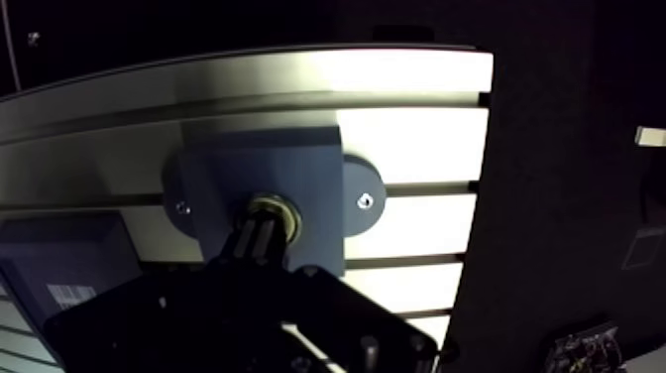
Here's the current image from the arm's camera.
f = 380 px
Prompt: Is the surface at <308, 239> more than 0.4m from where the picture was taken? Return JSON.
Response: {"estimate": false}

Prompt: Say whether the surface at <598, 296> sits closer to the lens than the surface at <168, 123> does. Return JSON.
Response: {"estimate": false}

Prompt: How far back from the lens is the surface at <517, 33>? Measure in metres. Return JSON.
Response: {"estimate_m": 0.982}

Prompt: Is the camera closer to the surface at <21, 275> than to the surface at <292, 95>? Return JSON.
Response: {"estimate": false}

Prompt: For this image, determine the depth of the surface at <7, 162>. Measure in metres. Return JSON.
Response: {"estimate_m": 0.186}

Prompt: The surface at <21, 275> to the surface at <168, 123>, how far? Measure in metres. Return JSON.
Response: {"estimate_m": 0.197}

